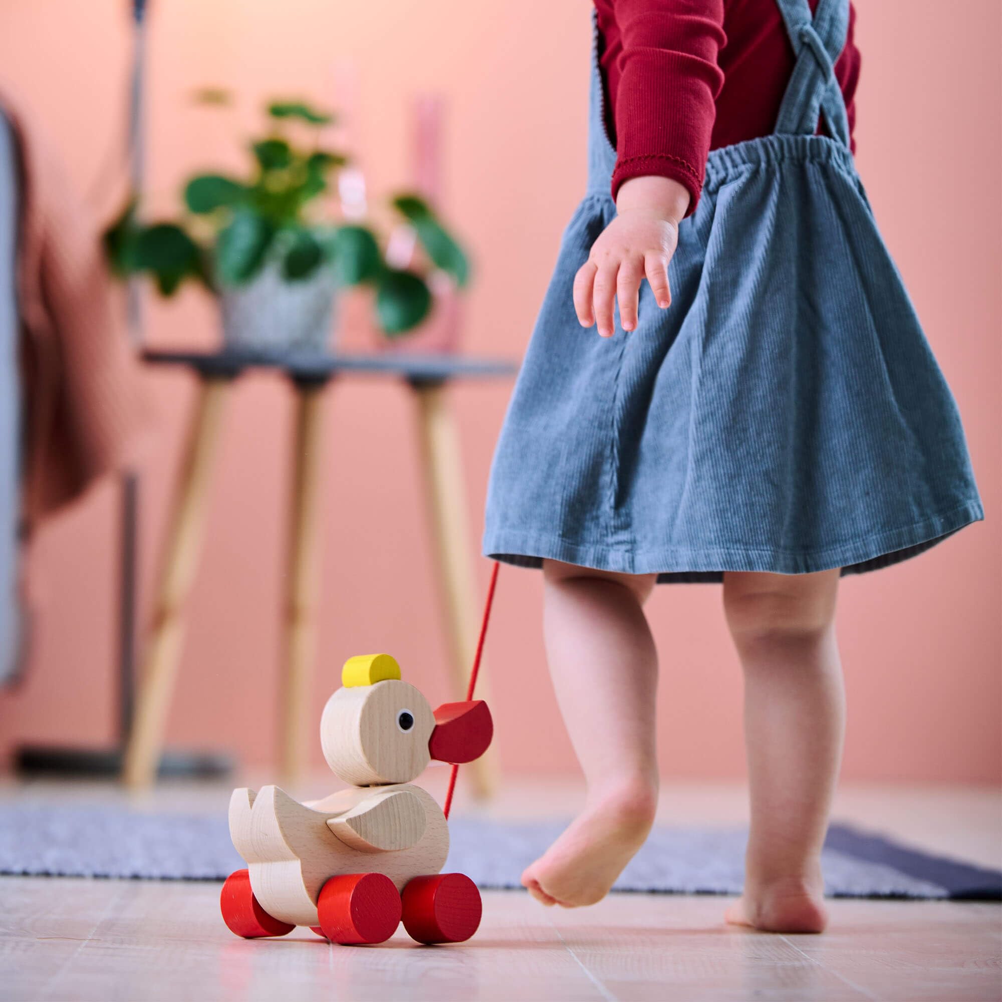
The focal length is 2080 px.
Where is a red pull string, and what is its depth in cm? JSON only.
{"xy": [474, 672], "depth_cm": 125.4}
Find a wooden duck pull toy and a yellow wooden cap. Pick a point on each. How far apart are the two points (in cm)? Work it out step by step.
Wooden duck pull toy: at (361, 822), depth ≈ 116.3 cm
Yellow wooden cap: at (368, 669), depth ≈ 119.2 cm
Gap in the image plane ≈ 8.3 cm
Depth gap = 119.2 − 116.3 = 2.9 cm
Distance = √(gap in the image plane² + depth gap²) = √(8.3² + 2.9²) = 8.8 cm
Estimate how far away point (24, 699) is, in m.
2.701
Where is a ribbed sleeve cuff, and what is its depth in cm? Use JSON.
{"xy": [659, 170], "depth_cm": 122.3}
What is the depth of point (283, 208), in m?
2.303
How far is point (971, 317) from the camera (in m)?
2.686
